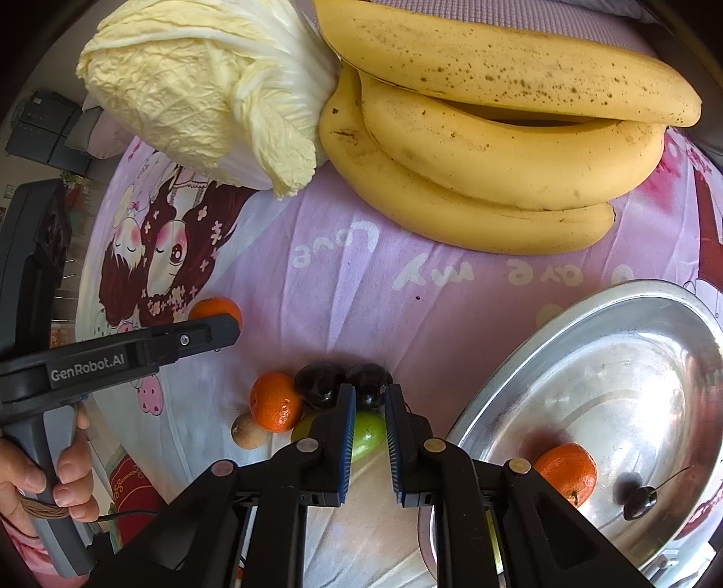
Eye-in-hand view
**Question:** Can you see the small brown fruit? Answer yes or no.
**Answer:** Yes.

**Question:** Give the pixel coordinates of a green fruit.
**Answer:** column 368, row 432

**Question:** Tell me how far into the scene point column 382, row 298 sits, measured from the camera. [mm]
**Answer:** Around 167mm.

**Question:** Point to a mandarin.
**Answer:** column 276, row 401

**Question:** Report the point-to-point distance between point column 573, row 234 and the bananas at column 497, row 149. [mm]
**Answer:** Around 71mm.

